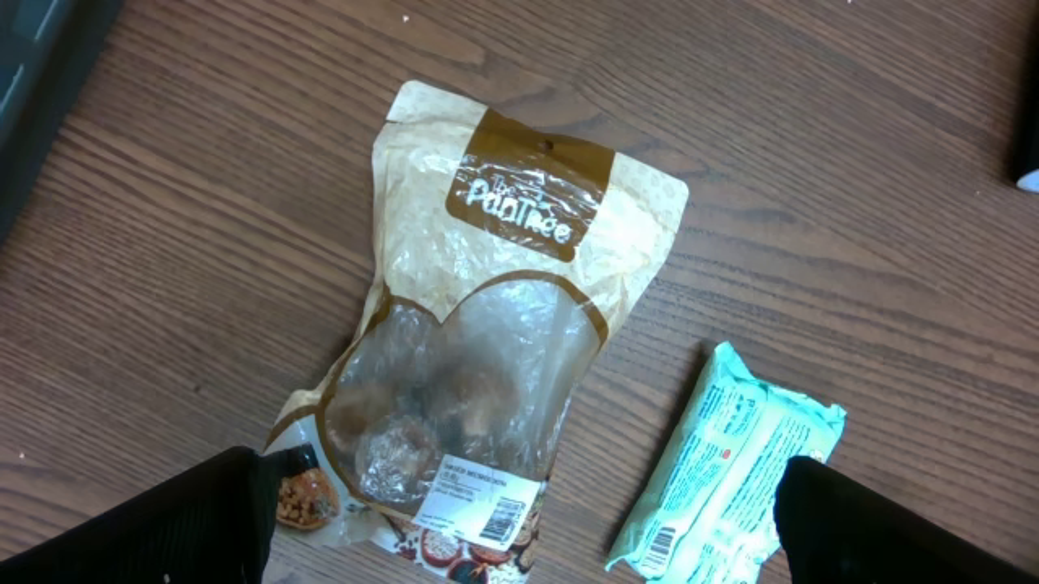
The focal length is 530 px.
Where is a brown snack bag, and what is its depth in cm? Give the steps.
Position in the image: (528, 219)
Endpoints: (395, 551), (545, 135)
Apparent size = sqrt((545 - 395)**2 + (551 - 135)**2) = 442 px
Actual size ~ 20.9 cm
Depth = focal length * actual size / apparent size = 530 * 20.9 / 442 = 25.1 cm
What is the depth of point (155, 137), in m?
0.258
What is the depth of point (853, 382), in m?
0.288
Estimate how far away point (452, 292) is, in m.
0.242
